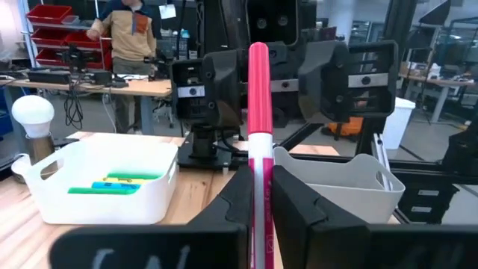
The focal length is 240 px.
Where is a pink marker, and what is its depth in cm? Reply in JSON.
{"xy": [259, 109], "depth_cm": 10.9}
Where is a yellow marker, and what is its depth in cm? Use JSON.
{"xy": [107, 179], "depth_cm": 44.0}
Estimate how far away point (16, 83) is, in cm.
169.6
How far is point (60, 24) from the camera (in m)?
3.711
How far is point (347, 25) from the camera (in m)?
3.808
